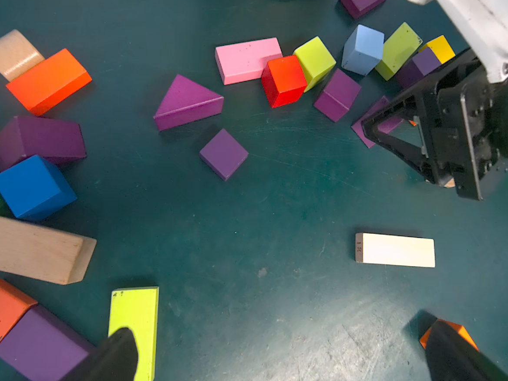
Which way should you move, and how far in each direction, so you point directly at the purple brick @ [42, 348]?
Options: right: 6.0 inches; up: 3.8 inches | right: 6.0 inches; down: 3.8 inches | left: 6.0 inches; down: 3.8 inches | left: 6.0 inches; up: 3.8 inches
left: 6.0 inches; down: 3.8 inches
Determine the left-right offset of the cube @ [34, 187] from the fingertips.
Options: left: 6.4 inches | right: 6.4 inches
left: 6.4 inches
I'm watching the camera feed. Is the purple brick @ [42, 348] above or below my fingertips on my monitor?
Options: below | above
below
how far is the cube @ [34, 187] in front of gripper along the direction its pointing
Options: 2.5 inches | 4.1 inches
4.1 inches
